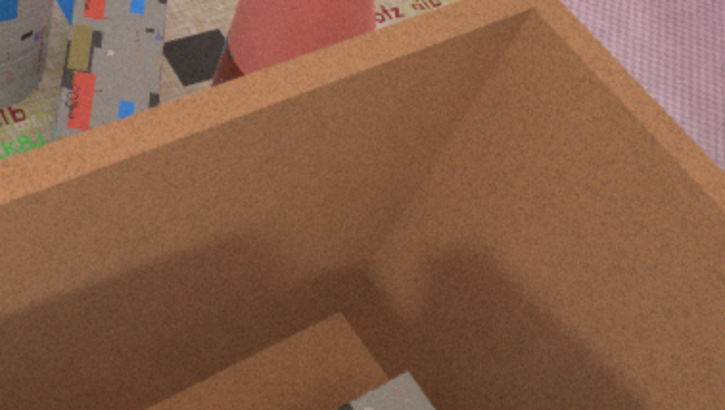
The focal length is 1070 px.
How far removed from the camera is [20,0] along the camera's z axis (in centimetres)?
48.4

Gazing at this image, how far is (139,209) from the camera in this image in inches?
12.32

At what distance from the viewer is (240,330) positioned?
0.467 meters

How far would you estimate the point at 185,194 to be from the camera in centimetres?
32.4

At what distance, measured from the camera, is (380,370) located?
20.81 inches

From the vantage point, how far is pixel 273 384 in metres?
0.505

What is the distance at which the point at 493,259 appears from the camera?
43.6 centimetres
